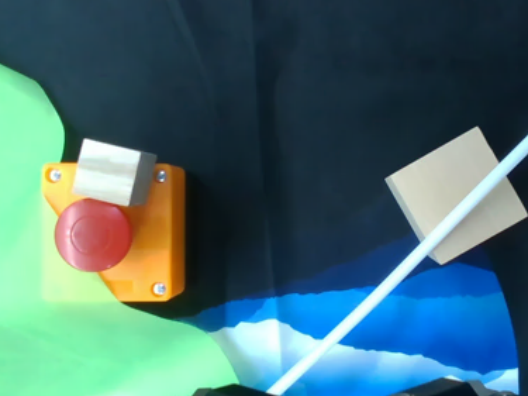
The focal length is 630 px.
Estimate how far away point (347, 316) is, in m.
0.422
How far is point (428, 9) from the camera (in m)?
0.423
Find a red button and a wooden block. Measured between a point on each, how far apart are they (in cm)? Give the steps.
Red button: pixel (95, 233), depth ≈ 33.6 cm
Wooden block: pixel (113, 179), depth ≈ 32.9 cm
Offset across the image ≈ 3.0 cm
Depth offset = 33.6 - 32.9 = 0.7 cm
Distance = √(offset across the image² + depth offset²) = √(3.0² + 0.7²) = 3.1 cm
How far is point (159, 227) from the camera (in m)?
0.358
